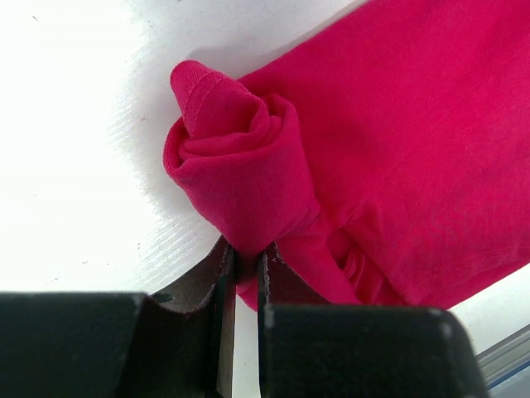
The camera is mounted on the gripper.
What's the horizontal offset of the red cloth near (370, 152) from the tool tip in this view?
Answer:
right 5.9 cm
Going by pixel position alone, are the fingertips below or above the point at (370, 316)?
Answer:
above
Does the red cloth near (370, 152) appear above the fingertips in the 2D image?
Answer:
yes
